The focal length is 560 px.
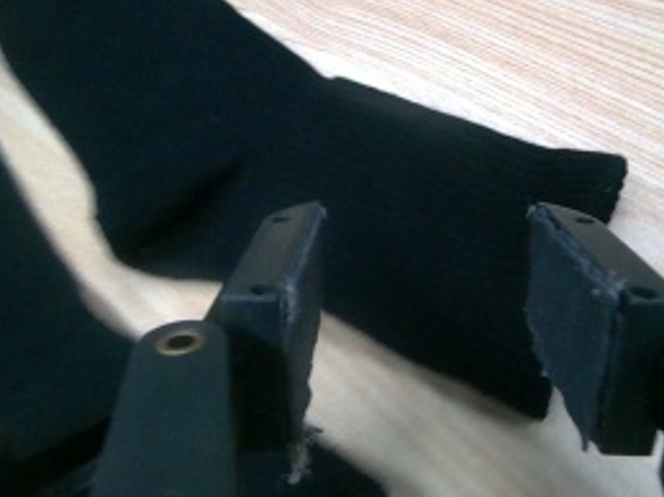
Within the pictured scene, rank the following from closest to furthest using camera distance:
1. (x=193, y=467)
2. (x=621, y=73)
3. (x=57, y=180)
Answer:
(x=193, y=467) < (x=621, y=73) < (x=57, y=180)

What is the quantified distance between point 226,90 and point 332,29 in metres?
0.045

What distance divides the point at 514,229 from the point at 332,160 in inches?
2.36

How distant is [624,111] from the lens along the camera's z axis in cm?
16.1

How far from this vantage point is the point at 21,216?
0.188 meters

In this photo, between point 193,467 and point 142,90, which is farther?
point 142,90

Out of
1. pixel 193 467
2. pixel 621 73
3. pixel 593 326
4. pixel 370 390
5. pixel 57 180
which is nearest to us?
pixel 193 467

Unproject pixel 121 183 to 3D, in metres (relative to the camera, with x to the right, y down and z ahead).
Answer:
(-0.067, -0.021, 0.183)

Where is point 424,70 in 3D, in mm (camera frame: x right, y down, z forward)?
(31, -60, 184)

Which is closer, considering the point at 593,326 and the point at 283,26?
the point at 593,326

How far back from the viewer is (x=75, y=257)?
17.8 centimetres

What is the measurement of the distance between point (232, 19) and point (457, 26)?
0.085 meters

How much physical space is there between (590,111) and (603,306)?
0.114m

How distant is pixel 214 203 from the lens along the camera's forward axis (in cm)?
17.4

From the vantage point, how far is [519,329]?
12.2 centimetres

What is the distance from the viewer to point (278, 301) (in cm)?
7.3

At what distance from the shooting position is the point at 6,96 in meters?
0.219

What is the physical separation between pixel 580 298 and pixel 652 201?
0.293 ft

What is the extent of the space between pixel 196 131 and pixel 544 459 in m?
0.142

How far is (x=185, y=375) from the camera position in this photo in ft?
0.213

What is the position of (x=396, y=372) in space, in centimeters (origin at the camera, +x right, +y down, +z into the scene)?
(1.6, 3.1, 14.2)

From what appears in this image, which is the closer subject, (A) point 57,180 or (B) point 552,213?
(B) point 552,213

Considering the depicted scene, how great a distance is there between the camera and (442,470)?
0.129m
